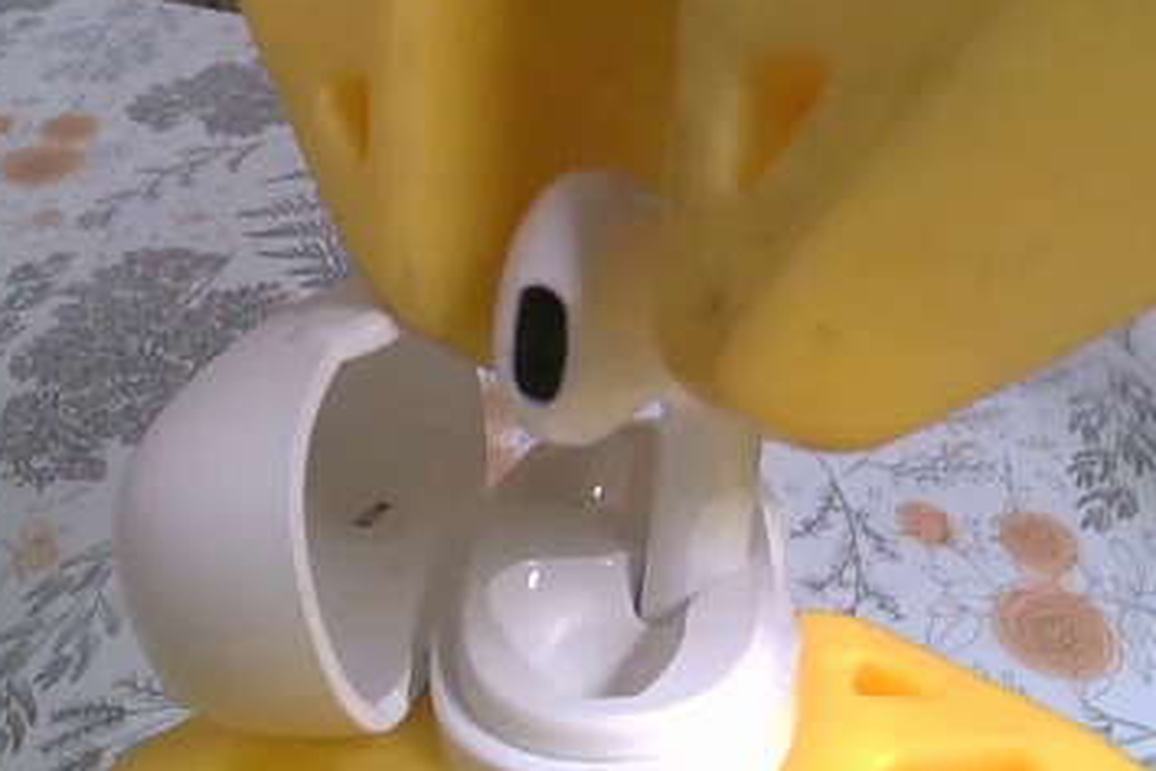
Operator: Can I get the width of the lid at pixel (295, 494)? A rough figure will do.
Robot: Approximately 0.02 meters
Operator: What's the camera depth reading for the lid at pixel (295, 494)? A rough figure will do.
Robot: Approximately 0.06 meters
